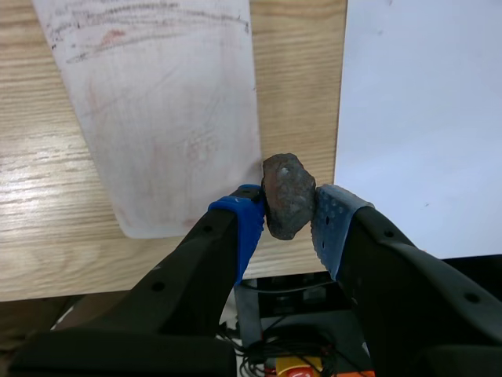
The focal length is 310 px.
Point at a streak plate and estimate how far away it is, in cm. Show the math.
Position in the image: (165, 110)
Edges: (78, 120), (256, 106)
Span in the image = √((256 − 78)² + (120 − 106)²) = 179 px
True span ≈ 6.3 cm
Distance from the camera = focal length × true span ÷ span in the image = 310 × 6.3 ÷ 179 = 10.9 cm
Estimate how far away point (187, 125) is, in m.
0.111
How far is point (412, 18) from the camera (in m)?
0.105
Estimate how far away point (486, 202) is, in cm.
15.0
